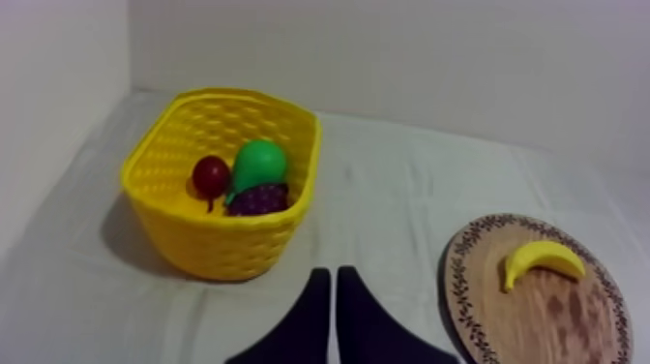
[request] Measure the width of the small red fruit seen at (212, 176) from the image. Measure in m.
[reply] About 0.048 m.
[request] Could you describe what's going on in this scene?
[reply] A yellow basket holding a few toy-like fruits sits on a pale cloth, and a round wooden board with a decorated rim lies to the right with a banana on it. The dark tips of a gripper reach in from the bottom edge, and a plain light wall is behind everything.
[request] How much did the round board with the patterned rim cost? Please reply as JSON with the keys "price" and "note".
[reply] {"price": null, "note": "The photo doesn't show what the board cost, so I can't tell."}
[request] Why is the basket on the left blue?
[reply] It's not blue; it's yellow.
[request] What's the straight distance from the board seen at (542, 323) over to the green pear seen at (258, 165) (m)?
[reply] About 0.386 m.
